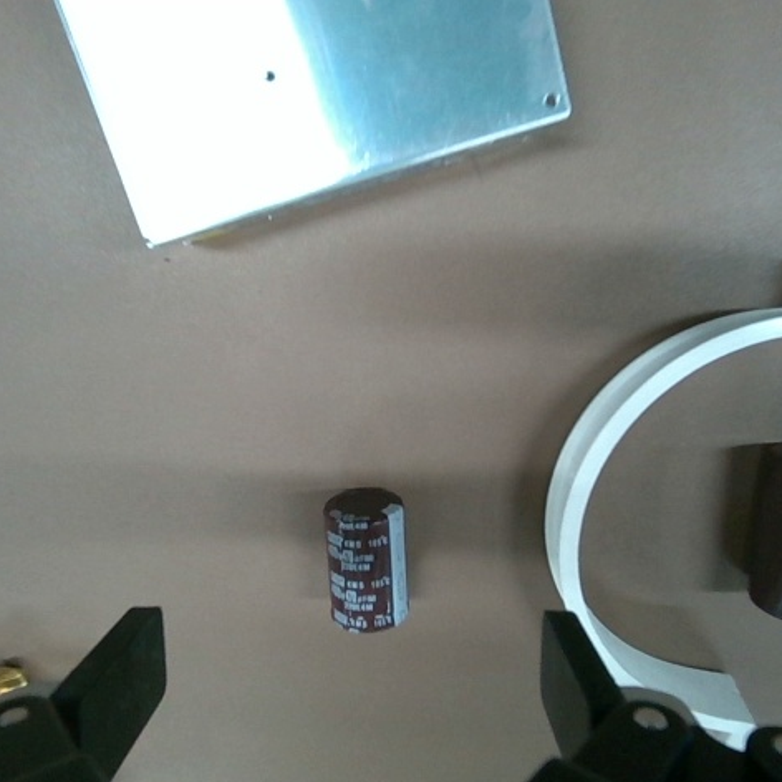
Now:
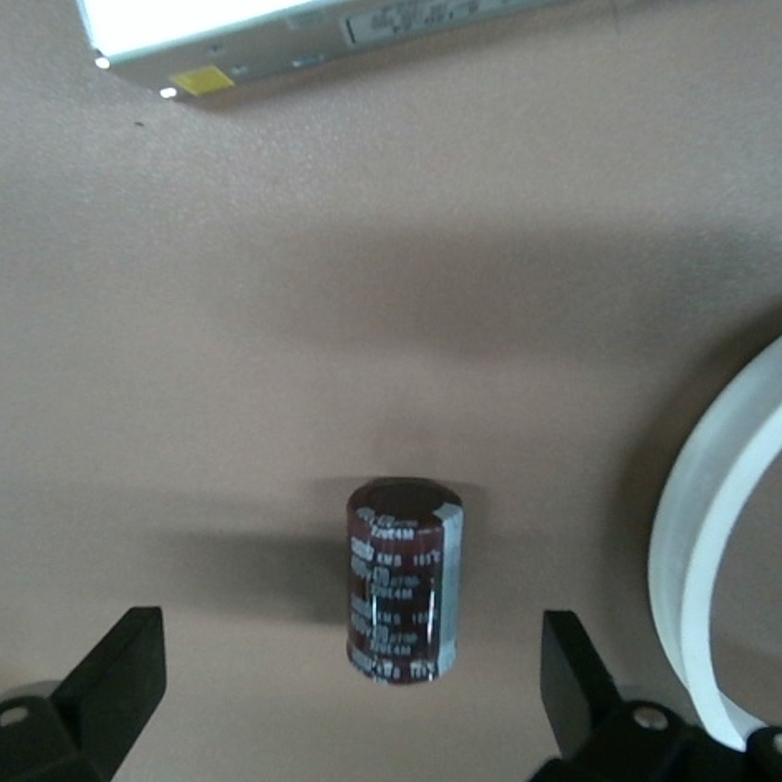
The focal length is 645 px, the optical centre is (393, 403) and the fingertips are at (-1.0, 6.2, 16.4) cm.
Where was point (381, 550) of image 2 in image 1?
[347, 538]
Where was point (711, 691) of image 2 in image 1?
[595, 628]
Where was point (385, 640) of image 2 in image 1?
[354, 601]
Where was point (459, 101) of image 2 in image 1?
[380, 231]
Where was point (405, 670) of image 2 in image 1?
[370, 621]
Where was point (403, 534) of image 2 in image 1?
[360, 526]
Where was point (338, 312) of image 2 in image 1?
[310, 375]
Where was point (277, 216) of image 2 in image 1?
[263, 313]
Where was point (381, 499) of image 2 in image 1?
[346, 503]
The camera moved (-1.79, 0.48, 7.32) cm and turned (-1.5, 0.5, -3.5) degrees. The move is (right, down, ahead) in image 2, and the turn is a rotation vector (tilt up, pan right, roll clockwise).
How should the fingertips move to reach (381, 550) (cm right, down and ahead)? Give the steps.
Same point in image 1: (347, 538)
Lens distortion: small
With the camera's turn undone = (347, 538) rotated by (1.5, -0.5, 3.5) degrees = (334, 517)
Parallax in x = 334 - 381 = -47 px
Pixels from centre = 334 - 393 = -59 px
Depth = (focal length * move right - pixels from centre * move ahead) / parallax = (645 * (-1.79) - (-59) * 7.32) / (-47) = (-1154.55 - (-431.88)) / (-47) = -722.67 / (-47) = 15.4 cm
Right of the camera = (x - centre x) * depth / focal length = (381 - 393) * 15.4 / 645 = -0.3 cm
Down from the camera = (y - centre y) * depth / focal length = (550 - 403) * 15.4 / 645 = 3.5 cm
Offset = (right, down, depth) - fingertips = (-0.3, 3.5, 15.4) - (-1.0, 6.2, 16.4) = (0.7, -2.7, -1.0) cm
Between the fingers? no
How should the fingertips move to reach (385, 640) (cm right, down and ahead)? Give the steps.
Same point in image 1: (354, 601)
Lens distortion: small
With the camera's turn undone = (354, 601) rotated by (1.5, -0.5, 3.5) degrees = (337, 580)
Parallax in y = 580 - 640 = -60 px
Pixels from centre = 580 - 403 = 177 px
Depth = (focal length * move down - pixels from centre * move ahead) / parallax = (645 * 0.48 - 177 * 7.32) / (-60) = (309.6 - 1295.64) / (-60) = -986.04 / (-60) = 16.4 cm
Right of the camera = (x - centre x) * depth / focal length = (385 - 393) * 16.4 / 645 = -0.2 cm
Down from the camera = (y - centre y) * depth / focal length = (640 - 403) * 16.4 / 645 = 6.0 cm
Offset = (right, down, depth) - fingertips = (-0.2, 6.0, 16.4) - (-1.0, 6.2, 16.4) = (0.8, -0.2, 0.0) cm
Between the fingers? yes
